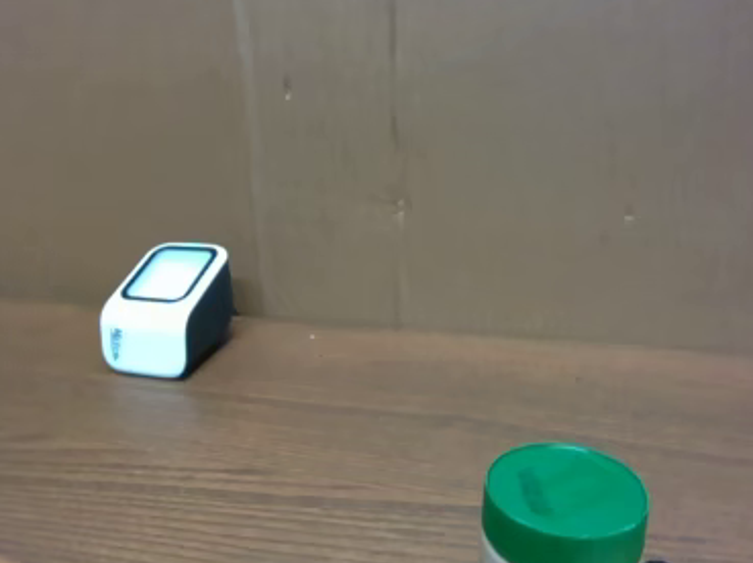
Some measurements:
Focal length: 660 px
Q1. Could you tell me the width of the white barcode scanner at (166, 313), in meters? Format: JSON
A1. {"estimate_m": 0.121}

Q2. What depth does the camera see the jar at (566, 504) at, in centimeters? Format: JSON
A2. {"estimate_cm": 26.7}

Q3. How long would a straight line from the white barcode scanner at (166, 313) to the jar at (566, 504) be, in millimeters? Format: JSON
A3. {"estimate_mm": 390}

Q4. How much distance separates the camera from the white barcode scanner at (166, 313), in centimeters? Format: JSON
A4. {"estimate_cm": 57.0}

